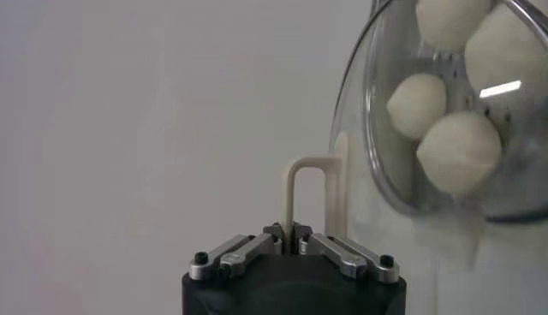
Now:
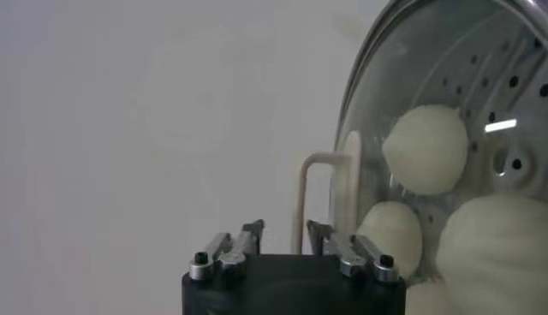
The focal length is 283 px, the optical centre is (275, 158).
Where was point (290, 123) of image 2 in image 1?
[316, 43]
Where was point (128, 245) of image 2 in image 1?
[171, 161]
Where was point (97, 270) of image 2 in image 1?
[145, 184]
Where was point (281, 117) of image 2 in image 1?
[307, 38]
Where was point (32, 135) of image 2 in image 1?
[77, 65]
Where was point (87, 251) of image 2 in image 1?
[136, 167]
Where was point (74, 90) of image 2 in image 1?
[111, 20]
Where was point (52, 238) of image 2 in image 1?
[104, 156]
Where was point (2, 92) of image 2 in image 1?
[46, 25]
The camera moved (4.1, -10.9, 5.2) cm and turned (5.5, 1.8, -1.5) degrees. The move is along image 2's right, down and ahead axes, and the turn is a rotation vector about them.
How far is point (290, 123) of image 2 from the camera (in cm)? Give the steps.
In image 1: (316, 43)
Lens distortion: small
Corrected for the turn = (316, 43) rotated by (-5.5, -1.8, 1.5) degrees = (308, 75)
Parallax in y = 75 - 123 = -48 px
Pixels from centre = 75 - 158 = -83 px
Depth = (focal length · move down - pixels from centre · move ahead) / parallax = (283 · (-10.9) - (-83) · 5.2) / (-48) = (-3084.7 - (-431.6)) / (-48) = -2653.1 / (-48) = 55.3 cm
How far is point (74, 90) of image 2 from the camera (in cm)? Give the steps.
In image 1: (111, 20)
Lens distortion: small
Corrected for the turn = (111, 20) rotated by (-5.5, -1.8, 1.5) degrees = (109, 46)
Parallax in y = 46 - 90 = -44 px
Pixels from centre = 46 - 158 = -112 px
Depth = (focal length · move down - pixels from centre · move ahead) / parallax = (283 · (-10.9) - (-112) · 5.2) / (-44) = (-3084.7 - (-582.4)) / (-44) = -2502.3 / (-44) = 56.9 cm
